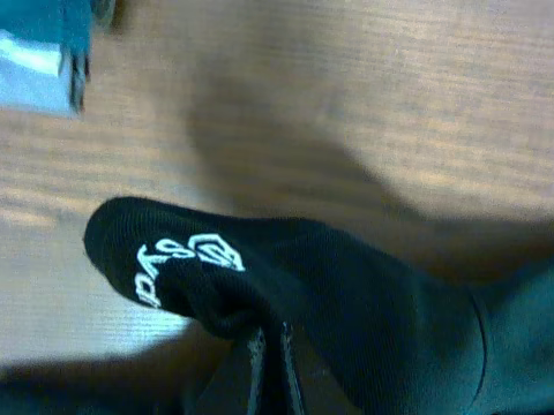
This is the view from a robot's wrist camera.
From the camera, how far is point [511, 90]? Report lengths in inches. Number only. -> 9.2
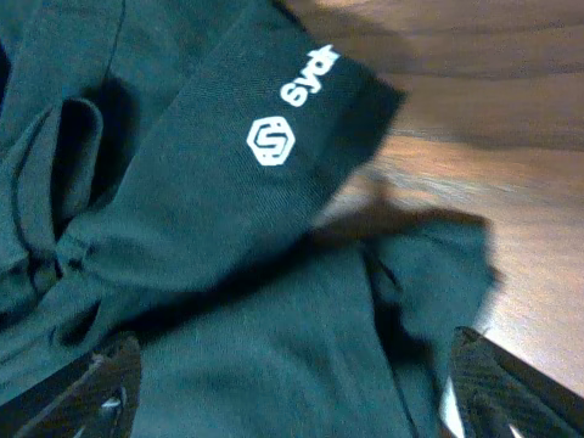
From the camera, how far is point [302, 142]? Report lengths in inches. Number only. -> 5.7
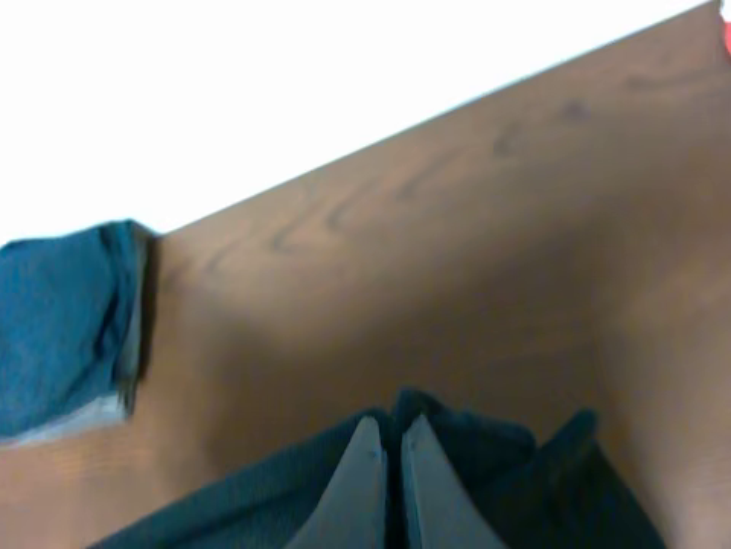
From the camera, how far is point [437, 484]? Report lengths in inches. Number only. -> 2.7
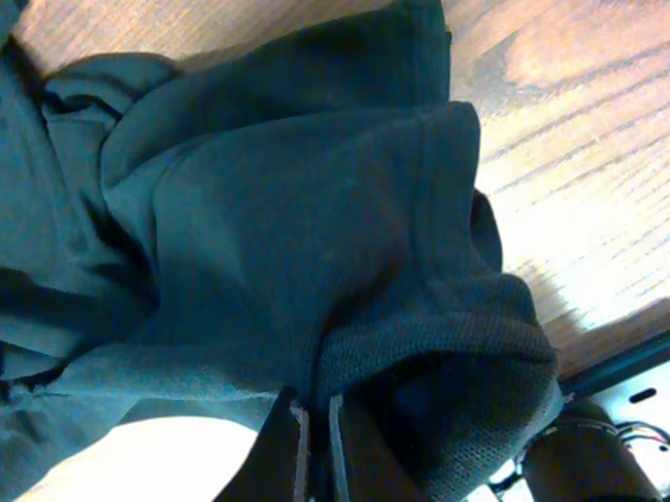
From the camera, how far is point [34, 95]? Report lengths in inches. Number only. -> 11.1
